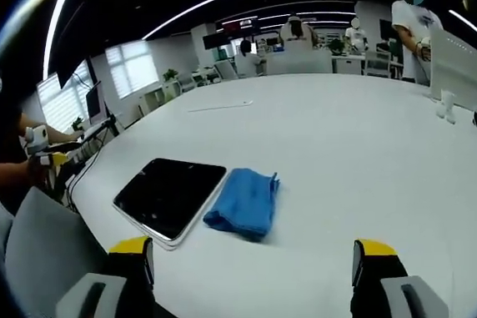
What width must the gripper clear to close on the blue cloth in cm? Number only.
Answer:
7.3
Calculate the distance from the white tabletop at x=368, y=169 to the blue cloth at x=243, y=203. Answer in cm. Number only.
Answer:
20.4
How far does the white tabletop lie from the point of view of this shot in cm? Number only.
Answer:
22.9
